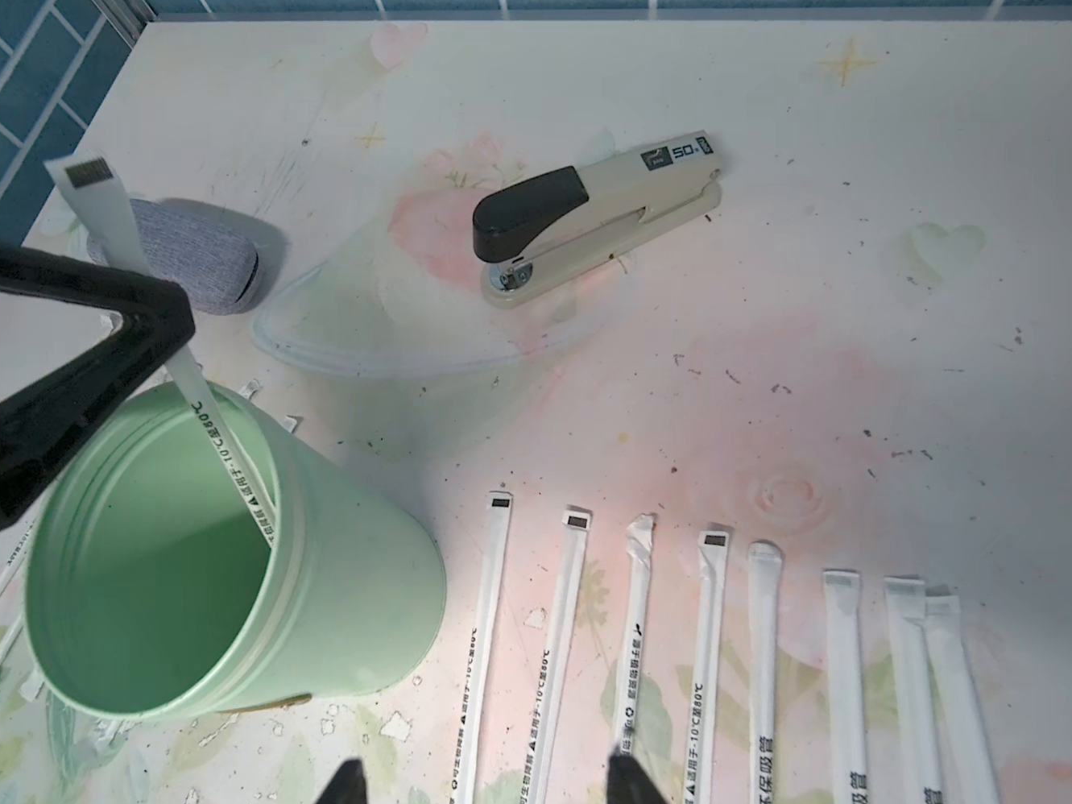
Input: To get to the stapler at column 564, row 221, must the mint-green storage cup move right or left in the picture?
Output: Right.
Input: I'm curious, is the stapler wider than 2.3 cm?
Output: Yes.
